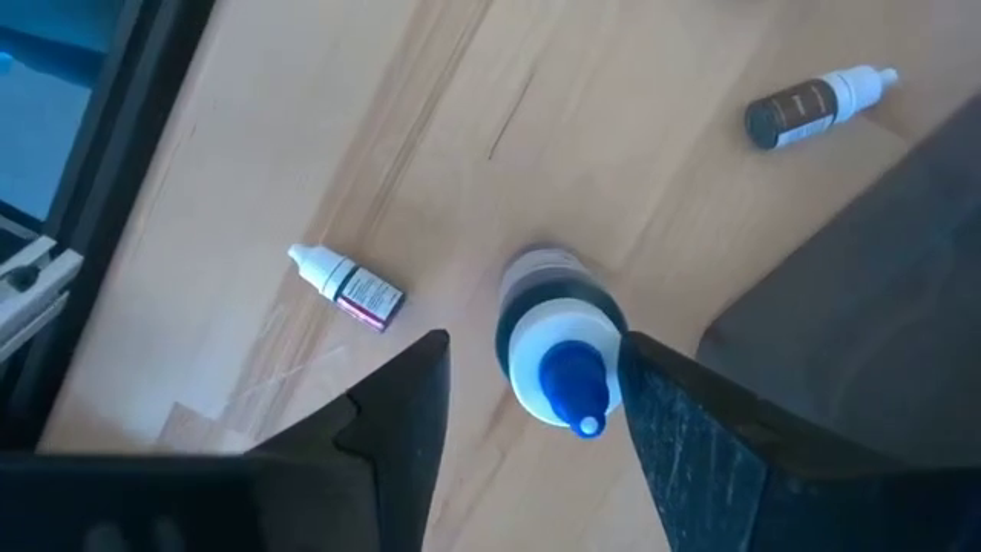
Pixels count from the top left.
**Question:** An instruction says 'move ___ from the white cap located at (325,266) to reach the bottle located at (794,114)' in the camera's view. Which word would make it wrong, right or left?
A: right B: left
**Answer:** B

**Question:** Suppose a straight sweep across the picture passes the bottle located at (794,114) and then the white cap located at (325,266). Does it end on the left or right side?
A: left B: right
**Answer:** A

